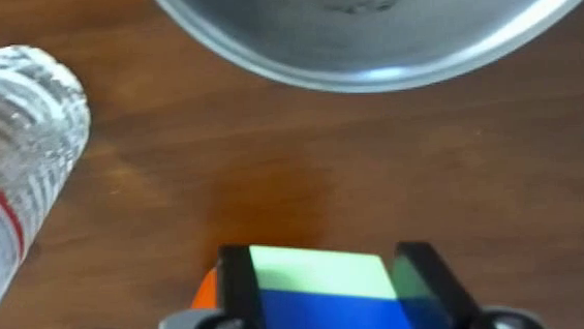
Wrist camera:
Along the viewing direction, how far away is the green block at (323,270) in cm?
17 cm

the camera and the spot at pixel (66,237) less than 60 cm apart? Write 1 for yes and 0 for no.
1

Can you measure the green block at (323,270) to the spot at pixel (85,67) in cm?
20 cm

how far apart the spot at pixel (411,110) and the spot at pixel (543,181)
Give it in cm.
7 cm

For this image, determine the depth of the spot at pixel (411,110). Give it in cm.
33 cm

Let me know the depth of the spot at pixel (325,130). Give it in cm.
34 cm

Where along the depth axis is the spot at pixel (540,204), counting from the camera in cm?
36 cm

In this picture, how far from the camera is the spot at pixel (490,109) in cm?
33 cm

